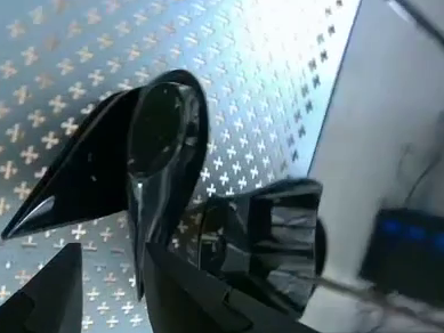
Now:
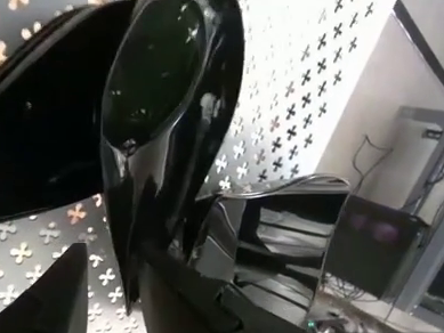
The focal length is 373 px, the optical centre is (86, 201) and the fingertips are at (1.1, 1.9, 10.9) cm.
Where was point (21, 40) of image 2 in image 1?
[84, 115]
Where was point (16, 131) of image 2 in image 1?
[84, 168]
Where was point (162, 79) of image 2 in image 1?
[158, 139]
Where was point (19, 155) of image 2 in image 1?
[87, 182]
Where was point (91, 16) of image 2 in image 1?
[122, 97]
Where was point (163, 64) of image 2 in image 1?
[156, 130]
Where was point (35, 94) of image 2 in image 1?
[94, 148]
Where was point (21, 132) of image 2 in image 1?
[87, 168]
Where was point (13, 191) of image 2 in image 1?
[86, 204]
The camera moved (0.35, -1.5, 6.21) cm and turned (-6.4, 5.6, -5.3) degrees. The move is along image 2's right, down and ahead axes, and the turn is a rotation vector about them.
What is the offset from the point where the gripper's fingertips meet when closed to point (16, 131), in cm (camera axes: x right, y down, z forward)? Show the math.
Match in image 1: (84, 168)
Lens distortion: small
Without the rotation = (84, 168) rotated by (6.4, -5.6, 5.3) degrees = (52, 123)
Shift in x = 52 - 16 = 36 px
Pixels from centre = 52 - 86 = -34 px
Depth = (focal length * move right - pixels from centre * move ahead) / shift = (373 * 0.35 - (-34) * 6.21) / 36 = (130.55 - (-211.14)) / 36 = 341.69 / 36 = 9.5 cm
Right of the camera = (x - centre x) * depth / focal length = (16 - 86) * 9.5 / 373 = -1.8 cm
Down from the camera = (y - centre y) * depth / focal length = (131 - 201) * 9.5 / 373 = -1.8 cm
Offset = (right, down, depth) - fingertips = (-1.8, -1.8, 9.5) - (1.1, 1.9, 10.9) = (-2.9, -3.7, -1.4) cm
If I closed now, would that point be between the fingertips? no
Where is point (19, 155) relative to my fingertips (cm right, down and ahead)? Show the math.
Match in image 1: (87, 182)
Lens distortion: small
Without the rotation = (87, 182) rotated by (6.4, -5.6, 5.3) degrees = (54, 138)
Shift in x = 54 - 19 = 35 px
Pixels from centre = 54 - 86 = -32 px
Depth = (focal length * move right - pixels from centre * move ahead) / shift = (373 * 0.35 - (-32) * 6.21) / 35 = (130.55 - (-198.72)) / 35 = 329.27 / 35 = 9.4 cm
Right of the camera = (x - centre x) * depth / focal length = (19 - 86) * 9.4 / 373 = -1.7 cm
Down from the camera = (y - centre y) * depth / focal length = (155 - 201) * 9.4 / 373 = -1.2 cm
Offset = (right, down, depth) - fingertips = (-1.7, -1.2, 9.4) - (1.1, 1.9, 10.9) = (-2.8, -3.1, -1.5) cm
If I closed now, would that point be between the fingertips? no
